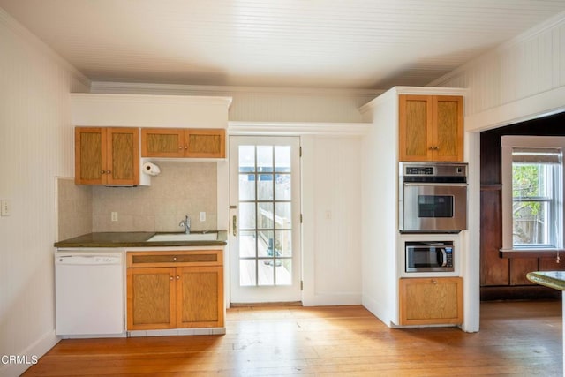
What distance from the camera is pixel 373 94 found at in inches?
175

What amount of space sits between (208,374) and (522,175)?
430cm

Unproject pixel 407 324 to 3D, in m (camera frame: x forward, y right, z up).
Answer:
(3.52, 1.18, -1.29)

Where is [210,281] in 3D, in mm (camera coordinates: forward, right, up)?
(3393, -657, -847)

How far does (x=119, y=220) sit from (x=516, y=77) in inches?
156

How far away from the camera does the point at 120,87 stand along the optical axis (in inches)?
160

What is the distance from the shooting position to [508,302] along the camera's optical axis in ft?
14.7

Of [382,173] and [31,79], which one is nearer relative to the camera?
[31,79]

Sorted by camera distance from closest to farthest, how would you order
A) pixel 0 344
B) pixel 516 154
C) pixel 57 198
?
pixel 0 344
pixel 57 198
pixel 516 154

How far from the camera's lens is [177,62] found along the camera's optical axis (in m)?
3.44

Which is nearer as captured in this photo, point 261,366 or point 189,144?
point 261,366

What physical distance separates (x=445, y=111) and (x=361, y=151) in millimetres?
1089

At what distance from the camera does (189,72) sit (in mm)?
3740

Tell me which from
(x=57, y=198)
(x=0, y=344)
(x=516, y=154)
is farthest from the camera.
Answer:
(x=516, y=154)

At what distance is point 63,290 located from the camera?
3.25 meters

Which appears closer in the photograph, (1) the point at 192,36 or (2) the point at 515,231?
(1) the point at 192,36

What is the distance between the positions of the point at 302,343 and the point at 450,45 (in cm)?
282

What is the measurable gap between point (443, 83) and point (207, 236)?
9.77 ft

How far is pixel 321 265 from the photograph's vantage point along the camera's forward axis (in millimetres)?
4344

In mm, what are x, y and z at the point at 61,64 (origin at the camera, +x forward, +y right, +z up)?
(3340, -1989, 1119)

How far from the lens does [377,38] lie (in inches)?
115

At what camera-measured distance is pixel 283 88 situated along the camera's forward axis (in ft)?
14.1

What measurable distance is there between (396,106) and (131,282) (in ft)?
9.61
